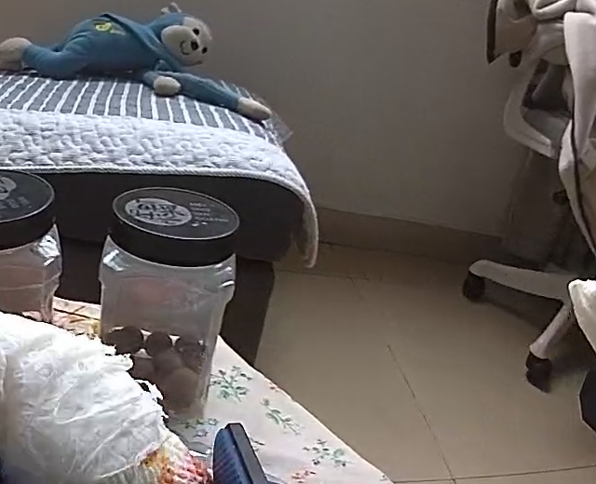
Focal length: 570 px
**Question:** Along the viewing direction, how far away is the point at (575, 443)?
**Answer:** 38.2 inches

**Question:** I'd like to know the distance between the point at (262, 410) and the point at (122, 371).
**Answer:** 14.9 inches

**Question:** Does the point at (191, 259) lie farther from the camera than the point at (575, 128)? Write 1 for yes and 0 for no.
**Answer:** 0

